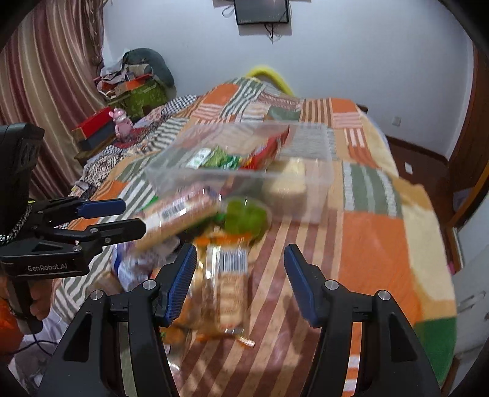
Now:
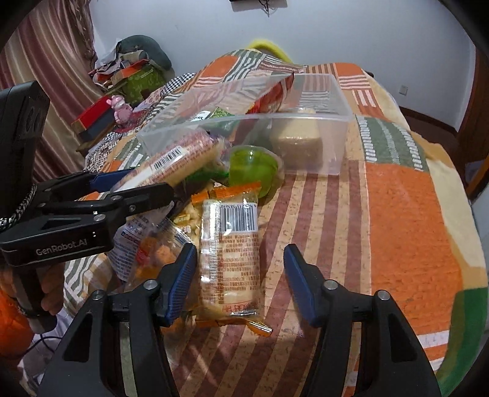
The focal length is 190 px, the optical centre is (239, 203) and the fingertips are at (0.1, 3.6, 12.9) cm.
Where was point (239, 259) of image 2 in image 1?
[233, 292]
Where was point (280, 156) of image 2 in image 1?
[269, 205]
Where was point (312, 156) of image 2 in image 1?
[296, 207]
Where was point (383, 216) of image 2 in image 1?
[352, 260]
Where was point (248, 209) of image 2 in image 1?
[241, 255]
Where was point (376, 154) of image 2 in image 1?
[354, 203]
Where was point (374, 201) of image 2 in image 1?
[346, 247]
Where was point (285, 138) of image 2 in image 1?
[275, 190]
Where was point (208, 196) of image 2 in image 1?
[210, 241]
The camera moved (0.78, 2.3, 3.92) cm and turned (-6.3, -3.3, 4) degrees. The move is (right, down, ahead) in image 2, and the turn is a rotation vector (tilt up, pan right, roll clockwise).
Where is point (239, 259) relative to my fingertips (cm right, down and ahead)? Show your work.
Match in image 1: (233, 292)
Lens distortion: small
Without the rotation = (233, 292) rotated by (6.3, 3.3, -4) degrees = (249, 268)
Parallax in x = 249 - 239 = 10 px
Pixels from centre = 249 - 239 = 10 px
Depth = (focal length * move right - pixels from centre * move ahead) / parallax = (190 * 0.78 - 10 * 3.92) / 10 = (148.2 - 39.2) / 10 = 109 / 10 = 10.9 cm
Right of the camera = (x - centre x) * depth / focal length = (239 - 239) * 10.9 / 190 = 0.0 cm
Down from the camera = (y - centre y) * depth / focal length = (259 - 203) * 10.9 / 190 = 3.2 cm
From the fingertips = (right, down, depth) - fingertips = (0.0, 3.2, 10.9) - (0.1, 3.6, 12.9) = (-0.1, -0.4, -2.0) cm
Between the fingers? yes
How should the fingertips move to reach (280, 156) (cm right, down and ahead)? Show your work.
Match in image 1: (269, 205)
Lens distortion: too large to triangulate
Depth by eye ≈ 18.9 cm
Right of the camera ≈ 4.3 cm
Down from the camera ≈ -4.9 cm
From the fingertips = (right, down, depth) - fingertips = (4.3, -4.9, 18.9) - (0.1, 3.6, 12.9) = (4.2, -8.5, 6.0) cm
Between the fingers? no
